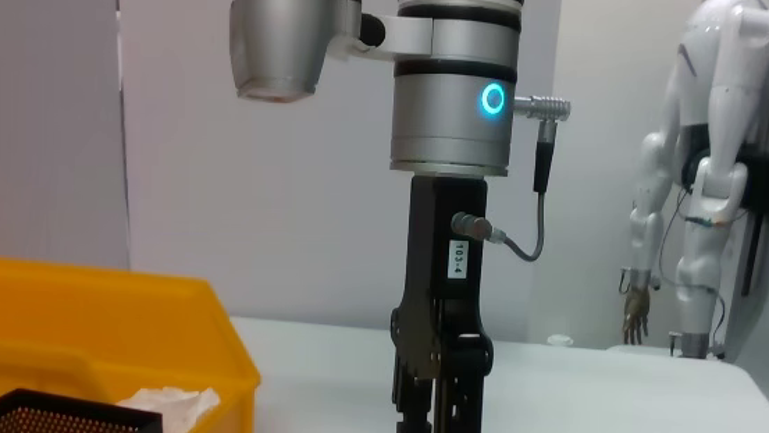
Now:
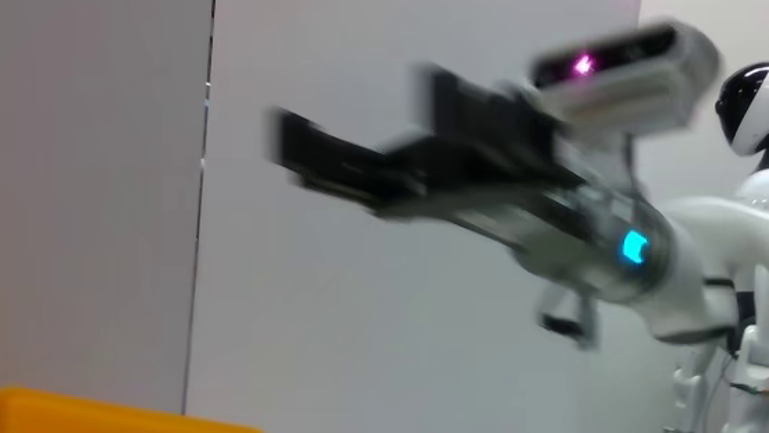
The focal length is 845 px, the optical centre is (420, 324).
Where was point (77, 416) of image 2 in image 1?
[10, 278]
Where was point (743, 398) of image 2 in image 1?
[697, 232]
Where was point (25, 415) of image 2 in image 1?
out of view
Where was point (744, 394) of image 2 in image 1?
[699, 227]
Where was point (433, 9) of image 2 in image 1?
out of view
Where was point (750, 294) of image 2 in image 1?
[704, 126]
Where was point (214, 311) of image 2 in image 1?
[150, 167]
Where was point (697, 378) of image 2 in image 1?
[653, 216]
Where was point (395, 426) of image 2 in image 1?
[350, 276]
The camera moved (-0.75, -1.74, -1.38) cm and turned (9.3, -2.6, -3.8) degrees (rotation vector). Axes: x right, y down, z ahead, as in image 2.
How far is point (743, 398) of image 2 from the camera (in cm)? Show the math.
In image 1: (697, 232)
Lens distortion: small
Corrected for the turn = (697, 232) rotated by (-9.3, 2.6, 3.8) degrees = (740, 389)
Shift in y = 389 - 398 = -9 px, too small to triangulate
Depth by eye ≈ 180.7 cm
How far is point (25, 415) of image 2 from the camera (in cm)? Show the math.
In image 1: out of view, so can't triangulate
Depth by eye ≈ 55.8 cm
